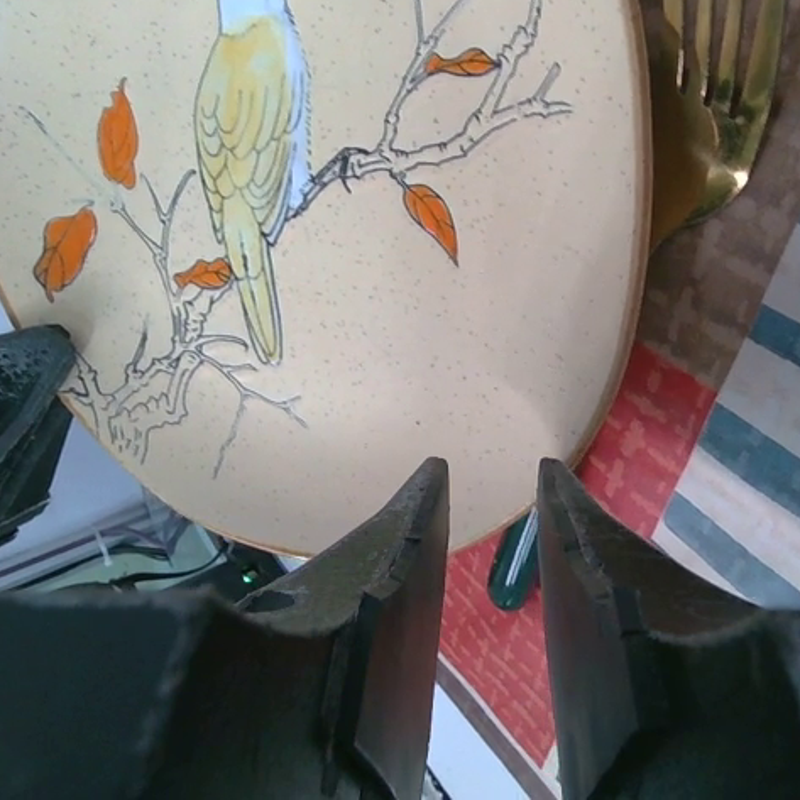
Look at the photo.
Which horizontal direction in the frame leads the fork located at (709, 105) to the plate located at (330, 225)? left
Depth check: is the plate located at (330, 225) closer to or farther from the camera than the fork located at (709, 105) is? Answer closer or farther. farther
